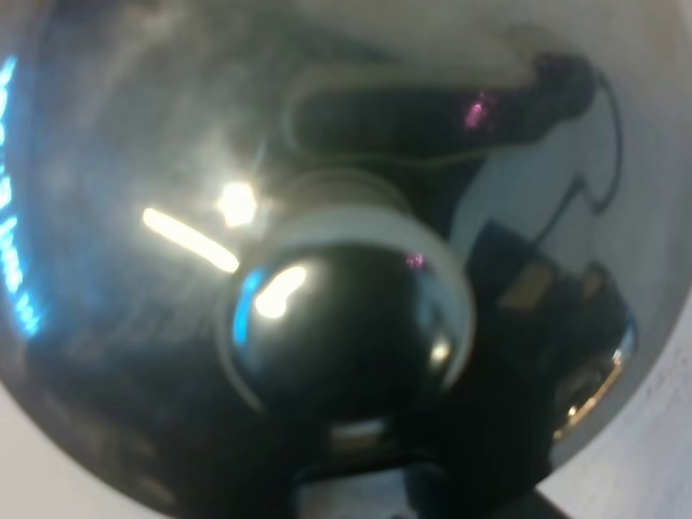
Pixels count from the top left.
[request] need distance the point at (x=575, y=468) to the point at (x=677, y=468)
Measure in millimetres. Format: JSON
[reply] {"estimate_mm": 34}
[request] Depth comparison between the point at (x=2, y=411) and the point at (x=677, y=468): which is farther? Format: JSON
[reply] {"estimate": "point at (x=677, y=468)"}
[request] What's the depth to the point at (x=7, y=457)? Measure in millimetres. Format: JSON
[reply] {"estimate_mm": 185}
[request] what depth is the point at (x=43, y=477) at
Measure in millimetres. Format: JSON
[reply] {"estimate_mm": 186}
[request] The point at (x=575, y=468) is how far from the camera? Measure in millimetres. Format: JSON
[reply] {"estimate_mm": 206}
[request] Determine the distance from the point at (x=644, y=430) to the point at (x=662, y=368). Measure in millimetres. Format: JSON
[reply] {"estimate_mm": 21}
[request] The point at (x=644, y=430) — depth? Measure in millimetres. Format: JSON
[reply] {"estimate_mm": 207}
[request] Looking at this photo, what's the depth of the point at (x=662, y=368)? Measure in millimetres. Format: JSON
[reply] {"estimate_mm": 204}
